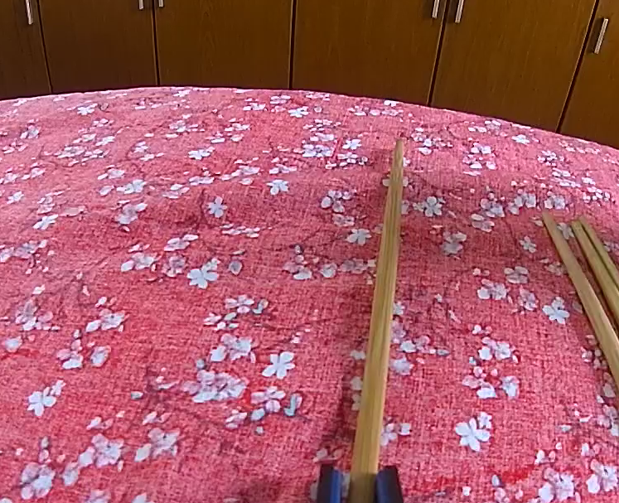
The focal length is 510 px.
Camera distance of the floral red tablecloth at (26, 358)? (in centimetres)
14.4 centimetres
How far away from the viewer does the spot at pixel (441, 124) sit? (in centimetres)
28.0 centimetres
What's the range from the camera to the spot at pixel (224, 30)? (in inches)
49.0 inches
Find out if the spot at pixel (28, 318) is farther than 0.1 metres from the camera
Yes
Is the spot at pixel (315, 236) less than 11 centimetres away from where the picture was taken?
No
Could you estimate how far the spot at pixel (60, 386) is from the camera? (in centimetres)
13.6 centimetres
